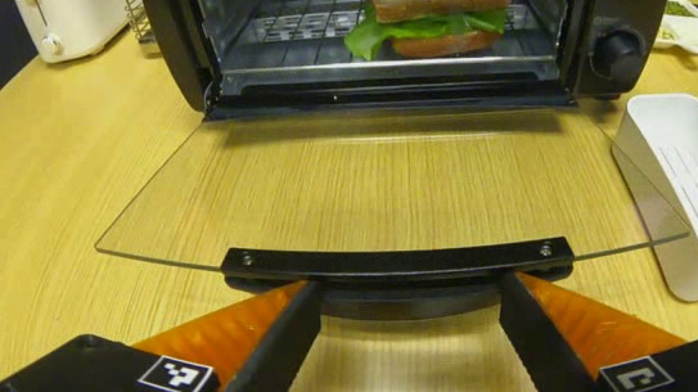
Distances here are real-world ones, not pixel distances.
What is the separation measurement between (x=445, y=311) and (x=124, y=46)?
49.2cm

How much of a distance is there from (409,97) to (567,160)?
0.380 ft

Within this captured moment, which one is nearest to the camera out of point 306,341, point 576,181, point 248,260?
point 306,341

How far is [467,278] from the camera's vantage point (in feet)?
0.494

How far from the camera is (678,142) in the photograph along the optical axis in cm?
21.7

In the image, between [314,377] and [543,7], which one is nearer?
[314,377]

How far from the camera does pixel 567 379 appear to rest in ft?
0.280

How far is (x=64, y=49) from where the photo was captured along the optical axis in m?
0.390

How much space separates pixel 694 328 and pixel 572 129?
178 millimetres

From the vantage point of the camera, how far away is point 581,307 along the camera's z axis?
0.113m

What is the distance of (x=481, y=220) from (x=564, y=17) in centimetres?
15.5

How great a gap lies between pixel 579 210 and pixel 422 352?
0.127 meters

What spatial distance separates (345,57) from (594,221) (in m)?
0.202

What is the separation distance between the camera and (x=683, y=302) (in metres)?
0.162

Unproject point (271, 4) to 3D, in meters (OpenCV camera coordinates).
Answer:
(-0.077, -0.193, 0.334)

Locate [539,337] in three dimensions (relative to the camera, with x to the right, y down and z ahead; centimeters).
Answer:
(5.3, 5.2, 10.9)

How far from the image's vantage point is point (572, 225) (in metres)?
0.209

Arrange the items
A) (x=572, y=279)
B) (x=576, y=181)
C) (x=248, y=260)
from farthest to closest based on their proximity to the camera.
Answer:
(x=576, y=181) > (x=572, y=279) > (x=248, y=260)

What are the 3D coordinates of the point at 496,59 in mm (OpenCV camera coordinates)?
(97, -100, 243)

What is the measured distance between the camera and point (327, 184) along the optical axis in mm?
257

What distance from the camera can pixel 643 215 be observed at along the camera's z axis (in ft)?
0.643

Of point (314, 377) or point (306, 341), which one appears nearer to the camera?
point (306, 341)

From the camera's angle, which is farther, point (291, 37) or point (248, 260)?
point (291, 37)
